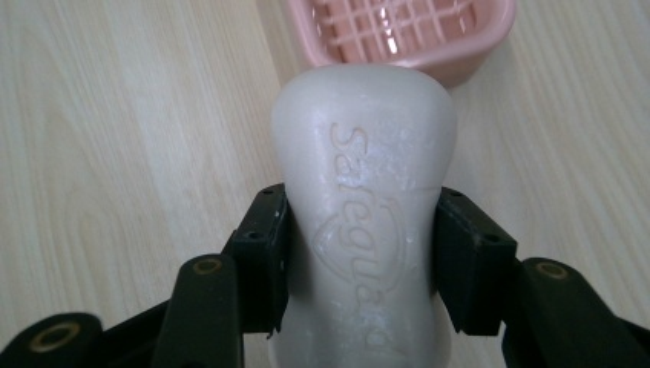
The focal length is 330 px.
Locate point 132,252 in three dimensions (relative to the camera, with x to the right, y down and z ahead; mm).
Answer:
(-89, 32, 154)

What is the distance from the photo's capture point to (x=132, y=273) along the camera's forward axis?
0.15 metres

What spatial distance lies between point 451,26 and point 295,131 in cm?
10.7

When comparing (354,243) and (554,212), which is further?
(554,212)

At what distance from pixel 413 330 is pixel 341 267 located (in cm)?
2.1

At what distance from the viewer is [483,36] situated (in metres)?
0.12

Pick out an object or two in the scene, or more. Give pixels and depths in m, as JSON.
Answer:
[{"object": "soap bar", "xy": [367, 223], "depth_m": 0.070}]

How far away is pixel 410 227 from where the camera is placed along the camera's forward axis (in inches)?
2.82

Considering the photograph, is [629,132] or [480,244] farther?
[629,132]

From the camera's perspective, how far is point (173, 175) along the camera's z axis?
6.16 inches

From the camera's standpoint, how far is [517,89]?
16.0 centimetres

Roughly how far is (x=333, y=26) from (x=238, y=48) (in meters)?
0.06

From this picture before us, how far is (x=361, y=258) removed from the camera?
7.0 centimetres

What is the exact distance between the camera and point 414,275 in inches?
2.83

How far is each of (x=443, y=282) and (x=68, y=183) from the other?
17.0cm

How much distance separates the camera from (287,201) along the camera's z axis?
84 millimetres

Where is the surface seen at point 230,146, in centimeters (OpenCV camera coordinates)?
(-4.4, -1.8, 15.7)
